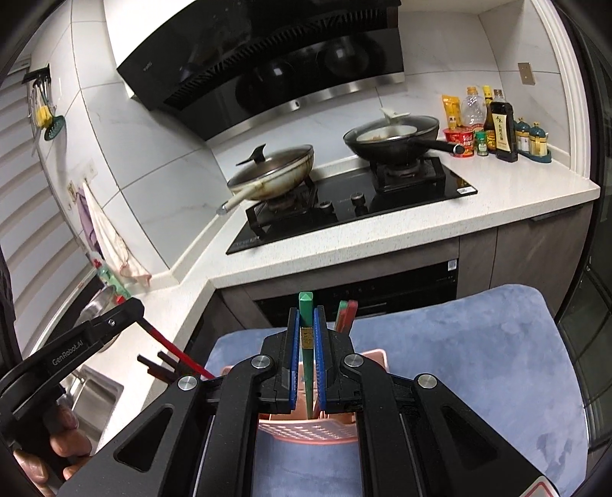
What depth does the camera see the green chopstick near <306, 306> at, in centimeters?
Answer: 12.1
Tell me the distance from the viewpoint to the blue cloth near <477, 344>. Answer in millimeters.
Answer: 278
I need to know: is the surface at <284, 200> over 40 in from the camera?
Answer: no
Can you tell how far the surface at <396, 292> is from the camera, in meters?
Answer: 0.607
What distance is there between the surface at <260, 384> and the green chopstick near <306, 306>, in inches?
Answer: 2.2
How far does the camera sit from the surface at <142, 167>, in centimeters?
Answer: 59.2
